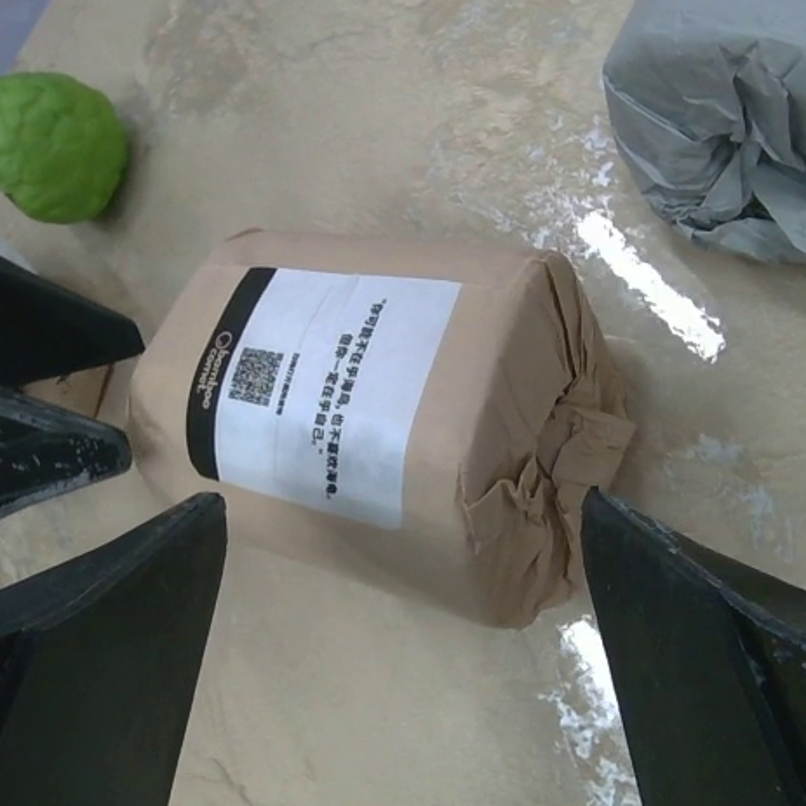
Q1. To grasp the tan paper towel roll located at (399,411), what opening width is needed? Roughly is fine.
A1. About 3in

Q2. longest dimension the tan paper towel roll located at (399,411)
Roughly is fine.
A2. About 6in

Q3. I'd like the distance from the camera to the green fruit located at (42,134). Roughly is fine.
A3. About 13in

